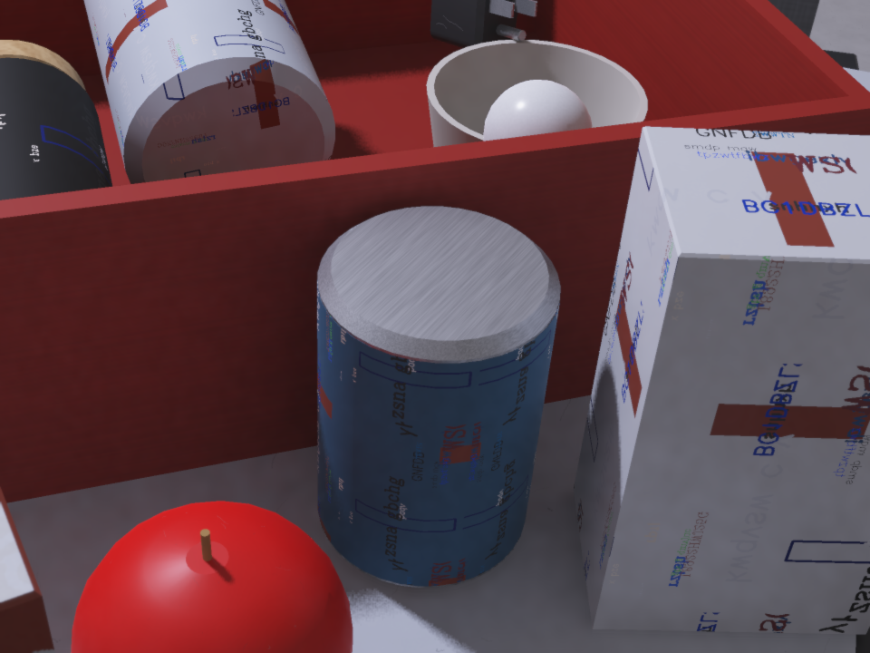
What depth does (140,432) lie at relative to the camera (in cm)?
44.1

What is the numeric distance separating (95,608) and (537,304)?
0.150 m

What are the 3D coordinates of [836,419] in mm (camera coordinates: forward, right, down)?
(354, 113, 26)

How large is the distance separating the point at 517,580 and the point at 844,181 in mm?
174

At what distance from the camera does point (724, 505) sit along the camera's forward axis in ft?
1.237

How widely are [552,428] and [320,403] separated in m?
0.120

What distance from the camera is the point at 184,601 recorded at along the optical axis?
1.078 feet

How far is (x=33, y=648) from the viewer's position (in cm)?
17.3

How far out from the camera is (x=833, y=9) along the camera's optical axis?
2298 mm

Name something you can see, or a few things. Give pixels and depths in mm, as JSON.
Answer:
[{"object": "box", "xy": [734, 391], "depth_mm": 347}]

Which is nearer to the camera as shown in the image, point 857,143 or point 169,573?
point 169,573

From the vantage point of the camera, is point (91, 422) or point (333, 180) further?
point (91, 422)

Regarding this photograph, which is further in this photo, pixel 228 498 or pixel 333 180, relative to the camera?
pixel 228 498

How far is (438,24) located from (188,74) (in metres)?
0.148

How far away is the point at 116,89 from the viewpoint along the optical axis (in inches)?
19.28

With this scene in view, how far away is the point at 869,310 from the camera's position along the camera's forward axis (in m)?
0.329

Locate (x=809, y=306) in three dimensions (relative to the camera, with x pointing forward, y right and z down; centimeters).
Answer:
(32.7, 9.7, -0.5)

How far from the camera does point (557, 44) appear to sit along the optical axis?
54.4 centimetres
